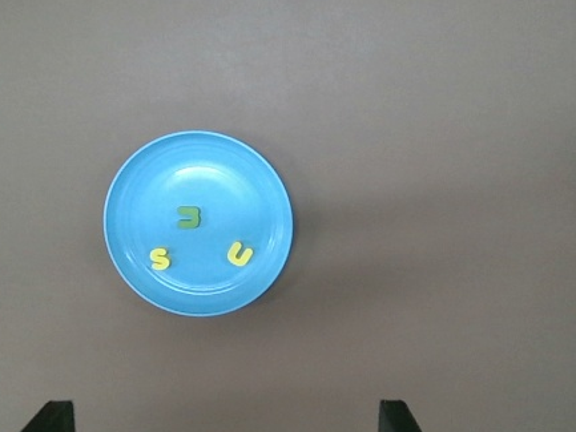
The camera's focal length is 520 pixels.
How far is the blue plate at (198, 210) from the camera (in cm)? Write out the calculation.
Physical span ≈ 19.7 cm
Edge pixels: (104, 223), (291, 223)
Span in pixels = 291 − 104 = 187 px
Distance = focal length × physical span / span in pixels = 520 × 19.7 / 187 = 54.8 cm
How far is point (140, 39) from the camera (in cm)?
52.9
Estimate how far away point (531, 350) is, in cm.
58.1
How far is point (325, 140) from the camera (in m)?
0.544
